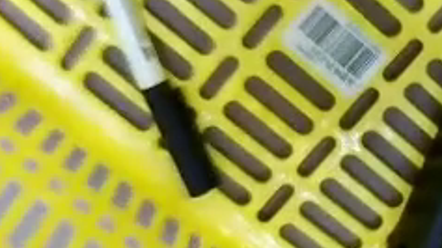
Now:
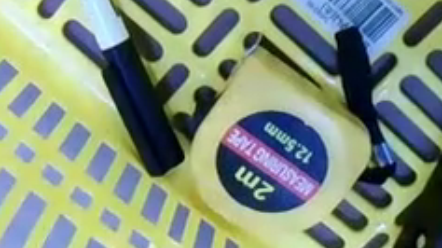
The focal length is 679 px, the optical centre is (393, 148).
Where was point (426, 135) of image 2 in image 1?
[407, 158]
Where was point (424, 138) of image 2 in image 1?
[406, 162]
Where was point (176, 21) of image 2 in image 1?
[183, 69]
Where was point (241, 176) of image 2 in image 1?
moved
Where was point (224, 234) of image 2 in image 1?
out of view
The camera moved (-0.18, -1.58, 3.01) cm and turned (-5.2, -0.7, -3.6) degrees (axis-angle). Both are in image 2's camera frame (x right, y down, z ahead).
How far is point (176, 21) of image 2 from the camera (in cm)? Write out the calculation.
In image 1: (183, 69)
Lens distortion: too large to triangulate
Depth by eye: about 23.4 cm
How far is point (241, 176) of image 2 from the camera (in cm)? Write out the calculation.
In image 1: it moved, so can't triangulate
Depth by eye: about 23.6 cm
